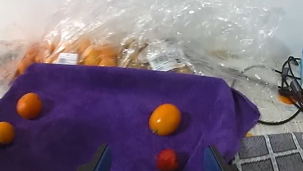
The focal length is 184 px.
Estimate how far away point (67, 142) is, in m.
0.20
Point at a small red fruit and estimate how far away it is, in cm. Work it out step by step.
Position in the image: (167, 160)
Opposite edges: (156, 162), (178, 159)
Apparent size = √((178 − 156)² + (162 − 159)²) = 22 px
Physical size ≈ 2.0 cm
Distance = focal length × physical size / apparent size = 184 × 2.0 / 22 = 16.7 cm
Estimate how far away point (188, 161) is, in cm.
17.4
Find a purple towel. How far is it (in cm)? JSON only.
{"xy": [101, 106], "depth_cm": 24.2}
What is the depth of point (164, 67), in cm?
26.1
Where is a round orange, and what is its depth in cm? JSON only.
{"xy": [28, 105], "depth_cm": 21.5}
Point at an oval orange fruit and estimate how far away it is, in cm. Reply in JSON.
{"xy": [3, 132], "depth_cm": 18.0}
